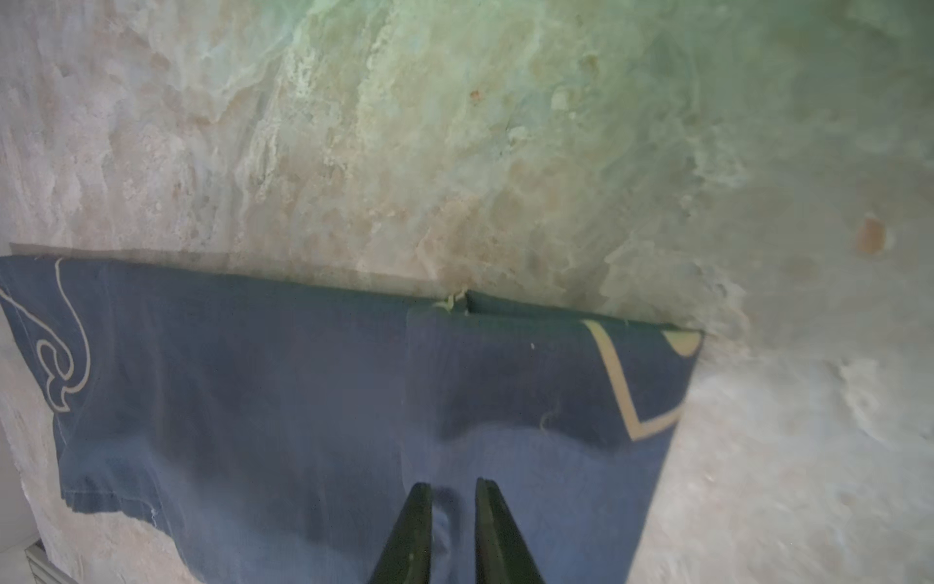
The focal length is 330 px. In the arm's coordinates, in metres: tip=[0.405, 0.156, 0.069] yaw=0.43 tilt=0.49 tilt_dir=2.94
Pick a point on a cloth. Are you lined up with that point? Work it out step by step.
Cloth: at (258, 408)
Where the gripper would land: (497, 421)
Offset right in the image ≈ -0.143 m
Offset up in the image ≈ -0.025 m (measured in the arm's xy plane; from this camera angle, the point appears above the landing spot)
Image right, in the arm's axes = (cos(yaw), sin(yaw)) = (cos(0.43), sin(0.43)) = (0.909, 0.417)
Image up, in the arm's axes = (-sin(yaw), cos(yaw)) = (-0.417, 0.909)
Move = offset right · image right + offset up · image up = -0.143 · (0.909, 0.417) + (-0.025) · (-0.417, 0.909) = (-0.120, -0.082) m
Target = tip + move = (0.405, 0.156) + (-0.120, -0.082) = (0.285, 0.074) m
Distance to move = √((-0.120)² + (-0.082)²) = 0.145 m
Lined up (within 0.02 m)? 0.145 ≥ 0.02, so no
